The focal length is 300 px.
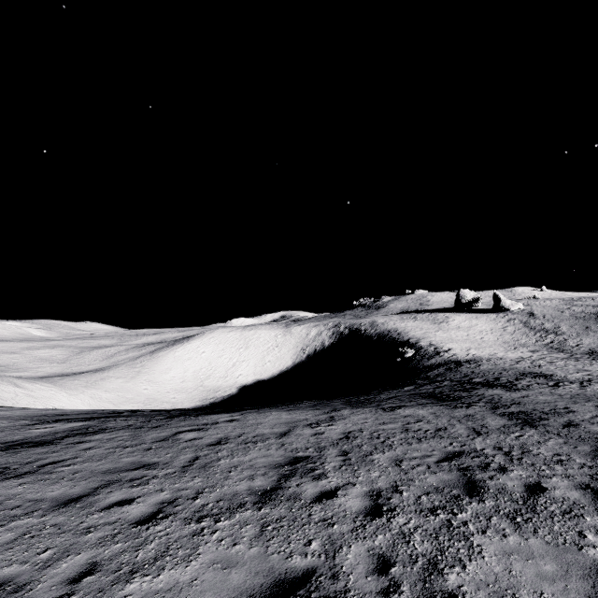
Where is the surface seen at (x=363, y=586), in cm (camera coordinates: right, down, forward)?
(81, 359, 373)

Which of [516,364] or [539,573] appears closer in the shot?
[539,573]

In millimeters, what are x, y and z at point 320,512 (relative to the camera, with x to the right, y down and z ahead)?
(396, 3849, 5391)

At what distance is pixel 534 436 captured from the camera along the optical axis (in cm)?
884

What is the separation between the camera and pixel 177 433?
10.9m

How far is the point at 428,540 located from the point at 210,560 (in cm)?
324

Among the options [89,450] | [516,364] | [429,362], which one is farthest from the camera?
[429,362]

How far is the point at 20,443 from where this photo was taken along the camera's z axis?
34.0 ft

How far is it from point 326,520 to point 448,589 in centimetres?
202

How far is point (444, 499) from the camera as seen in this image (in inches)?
223

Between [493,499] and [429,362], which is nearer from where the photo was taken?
[493,499]

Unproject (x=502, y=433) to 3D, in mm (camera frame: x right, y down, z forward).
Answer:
(6319, 4169, 9297)

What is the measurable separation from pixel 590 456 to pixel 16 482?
1396 cm

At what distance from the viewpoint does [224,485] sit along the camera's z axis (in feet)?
21.7

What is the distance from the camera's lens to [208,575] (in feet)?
13.2

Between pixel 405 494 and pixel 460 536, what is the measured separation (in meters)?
1.38

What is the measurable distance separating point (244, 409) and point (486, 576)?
13818 mm

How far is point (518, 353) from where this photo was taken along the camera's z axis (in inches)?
1812

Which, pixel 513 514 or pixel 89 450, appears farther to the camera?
pixel 89 450

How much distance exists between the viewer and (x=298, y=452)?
8.40m

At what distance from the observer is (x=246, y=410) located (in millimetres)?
15375

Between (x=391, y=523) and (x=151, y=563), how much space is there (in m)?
3.70

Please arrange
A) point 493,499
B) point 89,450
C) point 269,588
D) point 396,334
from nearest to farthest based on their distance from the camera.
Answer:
point 269,588, point 493,499, point 89,450, point 396,334
